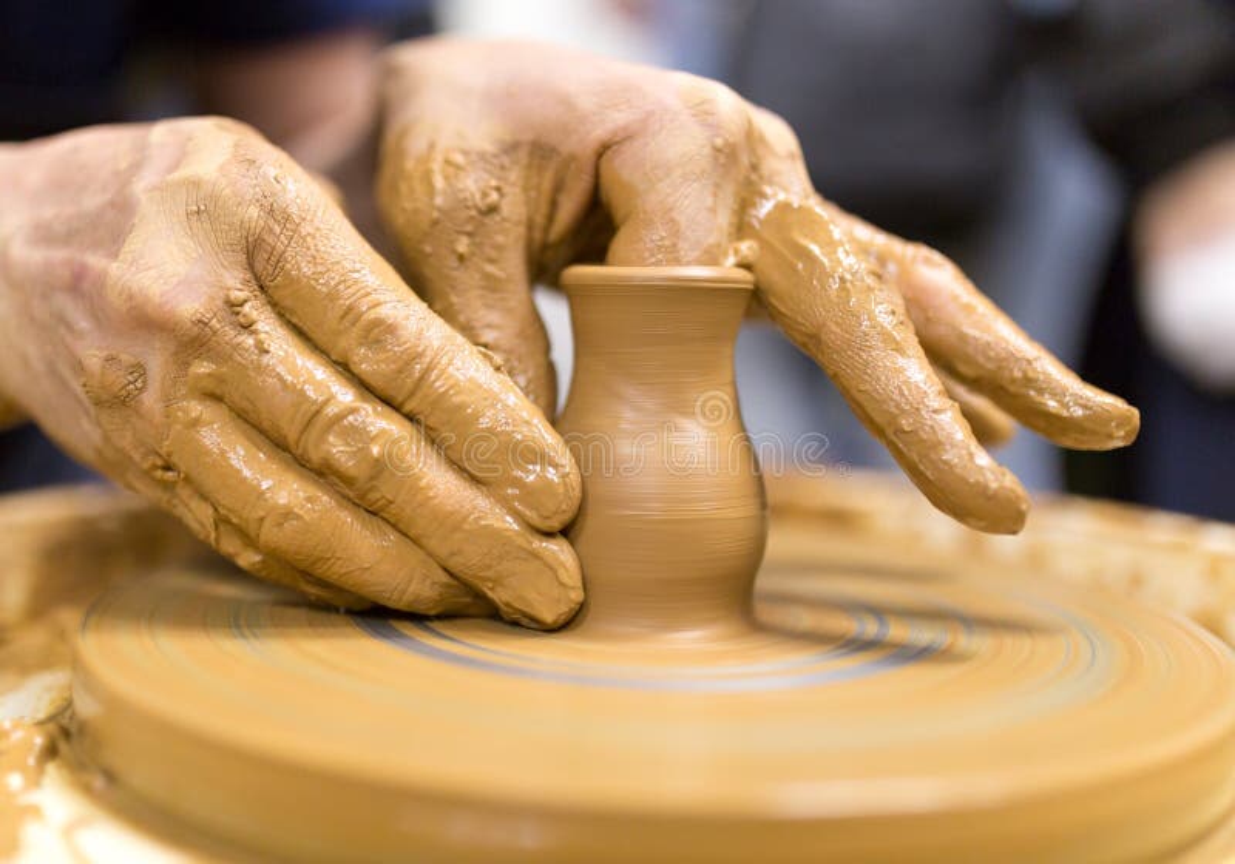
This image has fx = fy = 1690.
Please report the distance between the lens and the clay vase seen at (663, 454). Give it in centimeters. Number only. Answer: 38.3
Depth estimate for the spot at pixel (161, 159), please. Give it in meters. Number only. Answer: 0.394
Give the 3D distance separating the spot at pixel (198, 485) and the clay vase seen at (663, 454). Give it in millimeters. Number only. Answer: 105
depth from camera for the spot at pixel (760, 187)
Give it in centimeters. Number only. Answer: 41.7
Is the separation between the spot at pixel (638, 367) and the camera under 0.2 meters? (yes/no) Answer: No.
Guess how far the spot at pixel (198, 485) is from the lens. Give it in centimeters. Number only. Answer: 37.8
